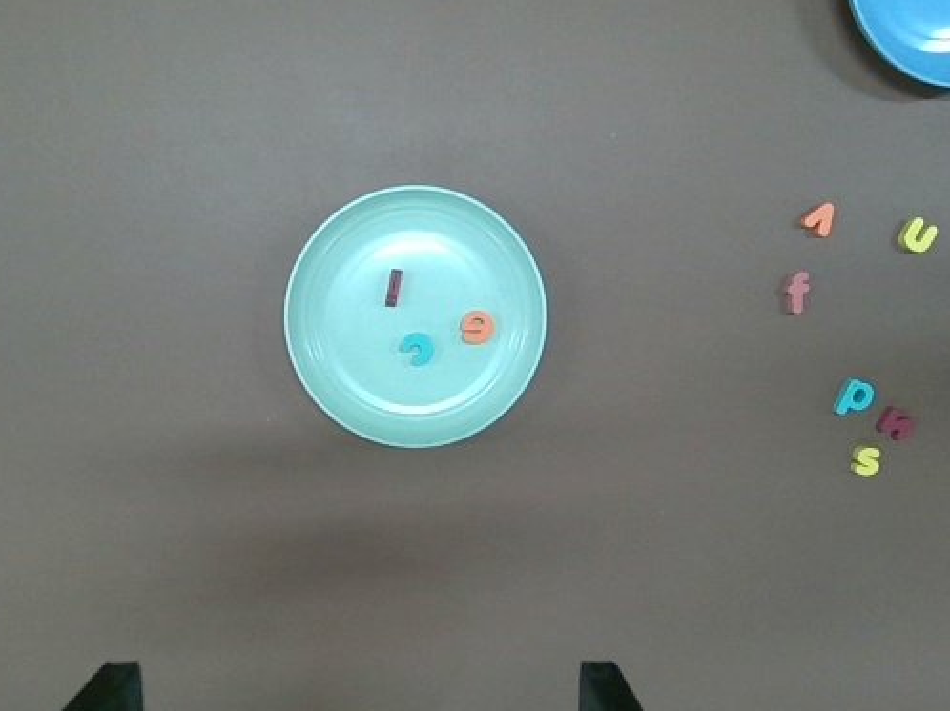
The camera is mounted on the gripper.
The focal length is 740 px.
what depth is the round pale mint-green plate at pixel (462, 258) at
22.4 inches
What does the round pale mint-green plate at pixel (462, 258) measure across?
7.8 inches
